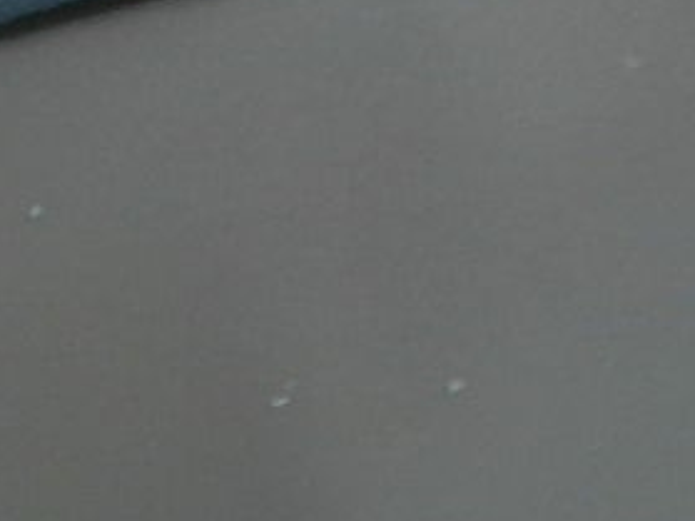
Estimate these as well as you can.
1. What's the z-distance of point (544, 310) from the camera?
approximately 305 mm
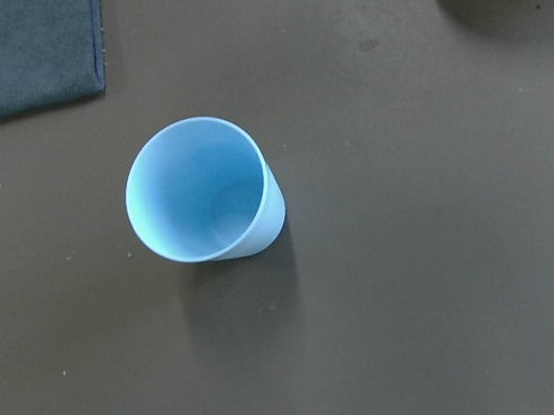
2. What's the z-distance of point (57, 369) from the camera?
approximately 363 mm
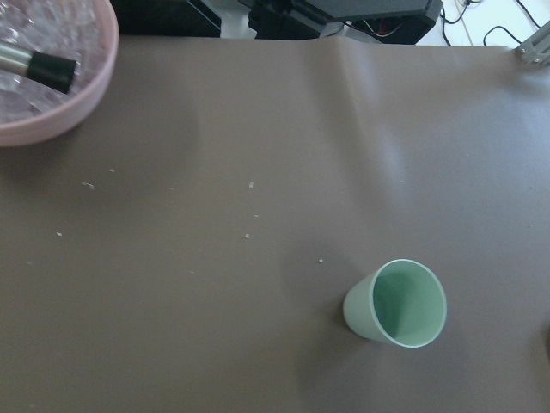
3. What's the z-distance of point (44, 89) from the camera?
approximately 371 mm
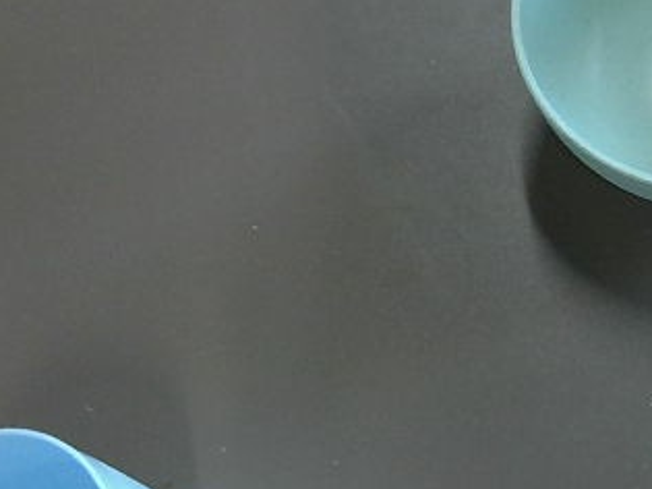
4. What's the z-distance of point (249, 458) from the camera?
approximately 349 mm
